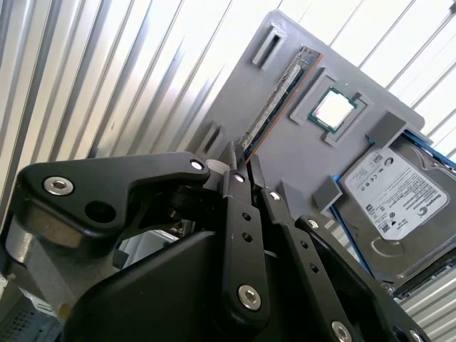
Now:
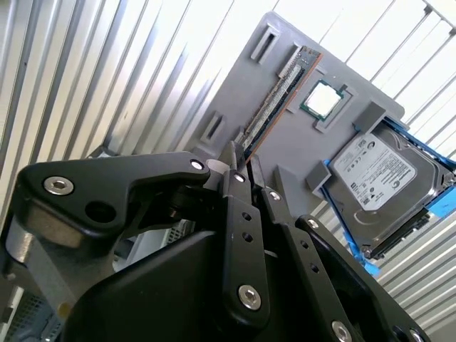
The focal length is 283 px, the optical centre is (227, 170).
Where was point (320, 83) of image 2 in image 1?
[331, 91]
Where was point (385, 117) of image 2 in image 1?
[405, 130]
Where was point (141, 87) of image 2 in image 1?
[129, 95]
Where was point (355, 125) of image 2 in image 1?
[368, 138]
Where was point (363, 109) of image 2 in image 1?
[378, 119]
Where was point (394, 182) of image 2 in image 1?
[420, 208]
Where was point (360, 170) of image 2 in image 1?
[376, 190]
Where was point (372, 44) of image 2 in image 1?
[390, 47]
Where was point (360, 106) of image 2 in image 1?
[375, 116]
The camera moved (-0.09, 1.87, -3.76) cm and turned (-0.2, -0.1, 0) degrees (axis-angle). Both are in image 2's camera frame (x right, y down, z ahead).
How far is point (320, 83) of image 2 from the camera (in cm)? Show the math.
In image 1: (331, 91)
Lens distortion: small
Corrected for the turn = (331, 91) rotated by (0.2, 0.1, 0) degrees = (332, 90)
Disparity in x = 332 − 320 = 12 px
Pixels from centre = 332 − 227 = 105 px
Depth = (focal length × move right − pixels from centre × move ahead) ÷ disparity = (283 × (-0.09) − 105 × (-3.76)) ÷ 12 = (-25.47 − (-394.8)) ÷ 12 = 369.33 ÷ 12 = 30.8 cm
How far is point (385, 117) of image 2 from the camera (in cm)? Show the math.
In image 1: (405, 130)
Lens distortion: small
Corrected for the turn = (405, 130) rotated by (0.2, 0.1, 0) degrees = (406, 129)
Disparity in x = 406 − 385 = 21 px
Pixels from centre = 406 − 227 = 179 px
Depth = (focal length × move right − pixels from centre × move ahead) ÷ disparity = (283 × (-0.09) − 179 × (-3.76)) ÷ 21 = (-25.47 − (-673.04)) ÷ 21 = 647.57 ÷ 21 = 30.8 cm
